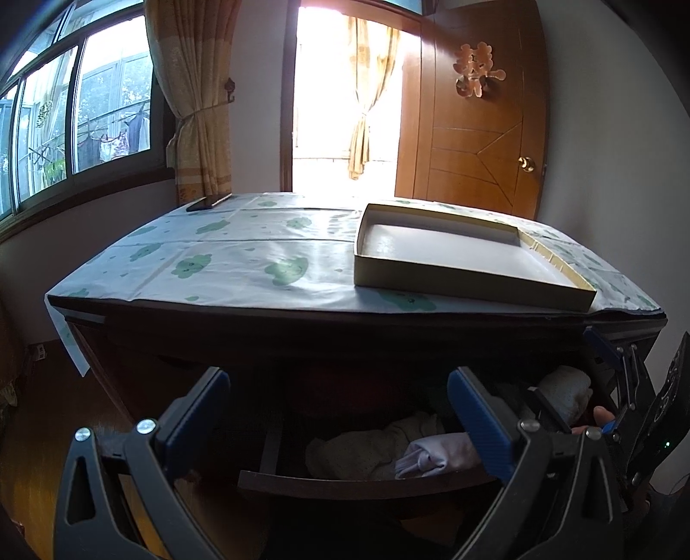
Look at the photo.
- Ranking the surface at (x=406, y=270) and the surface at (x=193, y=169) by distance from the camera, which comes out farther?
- the surface at (x=193, y=169)
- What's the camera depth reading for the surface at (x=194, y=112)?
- 75cm
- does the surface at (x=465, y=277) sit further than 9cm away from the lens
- yes
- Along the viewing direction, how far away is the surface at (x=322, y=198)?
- 62cm
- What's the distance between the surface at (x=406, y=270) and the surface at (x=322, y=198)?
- 46cm
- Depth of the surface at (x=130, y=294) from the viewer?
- 21cm
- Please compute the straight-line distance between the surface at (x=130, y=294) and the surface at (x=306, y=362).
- 20cm
